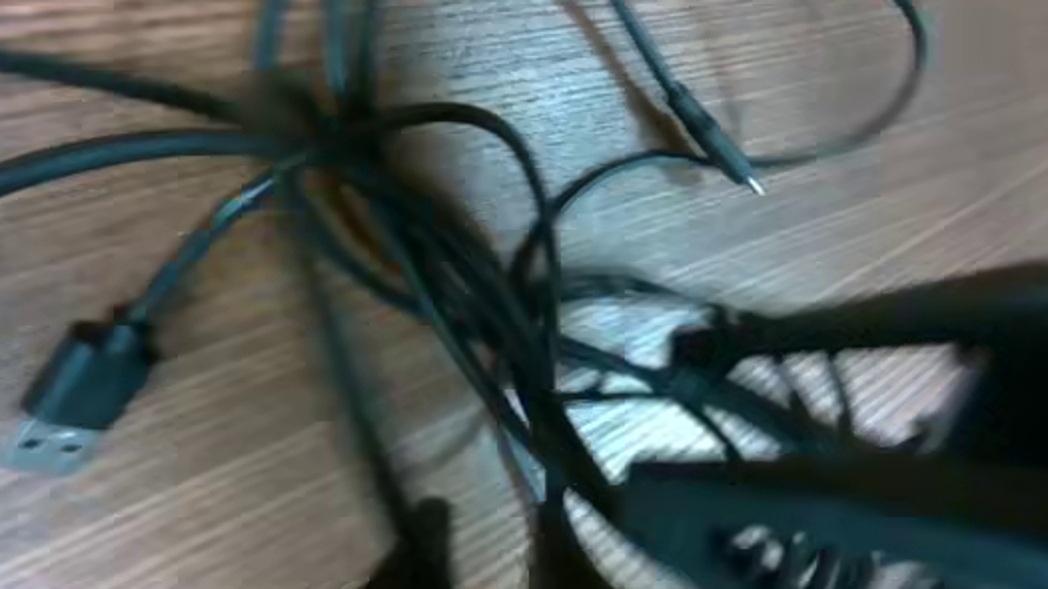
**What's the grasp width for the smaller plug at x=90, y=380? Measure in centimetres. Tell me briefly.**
Edge to edge, the smaller plug at x=90, y=380 spans 1.5 centimeters.

